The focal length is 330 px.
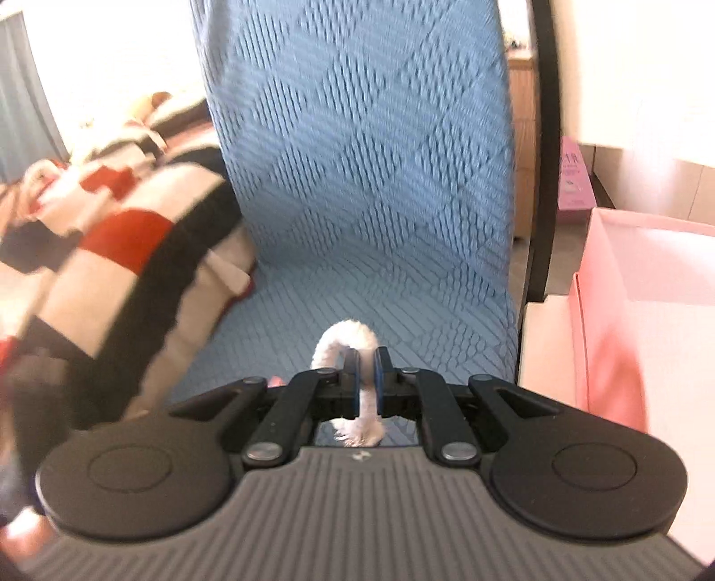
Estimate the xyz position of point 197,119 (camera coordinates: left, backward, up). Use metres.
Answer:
(0.514, -0.852, 0.509)

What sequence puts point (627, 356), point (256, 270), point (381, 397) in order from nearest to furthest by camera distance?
point (381, 397)
point (627, 356)
point (256, 270)

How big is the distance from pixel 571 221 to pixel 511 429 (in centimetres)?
112.8

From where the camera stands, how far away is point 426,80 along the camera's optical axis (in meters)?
0.261

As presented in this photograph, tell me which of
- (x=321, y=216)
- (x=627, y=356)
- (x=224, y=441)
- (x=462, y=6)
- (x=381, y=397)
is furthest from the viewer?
(x=321, y=216)

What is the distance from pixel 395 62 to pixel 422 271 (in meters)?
0.236

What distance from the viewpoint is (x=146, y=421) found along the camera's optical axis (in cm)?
5.5

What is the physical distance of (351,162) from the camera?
0.348 meters

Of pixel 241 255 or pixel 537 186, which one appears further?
pixel 241 255

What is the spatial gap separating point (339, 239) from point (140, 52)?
1.821 metres

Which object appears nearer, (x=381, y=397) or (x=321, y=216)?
(x=381, y=397)

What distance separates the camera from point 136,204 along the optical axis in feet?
1.304

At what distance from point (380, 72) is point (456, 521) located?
13.06 inches

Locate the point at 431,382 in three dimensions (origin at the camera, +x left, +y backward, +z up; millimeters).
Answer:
(-19, -90, -28)

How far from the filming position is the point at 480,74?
235 mm

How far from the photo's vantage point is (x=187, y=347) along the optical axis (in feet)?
1.242

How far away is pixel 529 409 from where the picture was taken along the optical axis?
0.072 meters

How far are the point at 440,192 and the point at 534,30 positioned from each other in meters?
0.192

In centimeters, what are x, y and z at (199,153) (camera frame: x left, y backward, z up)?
(28.7, -50.5, 22.9)

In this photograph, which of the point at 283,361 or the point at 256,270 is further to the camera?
the point at 256,270

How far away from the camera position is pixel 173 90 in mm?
1204

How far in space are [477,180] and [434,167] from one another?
0.045 m

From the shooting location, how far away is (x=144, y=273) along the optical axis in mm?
330
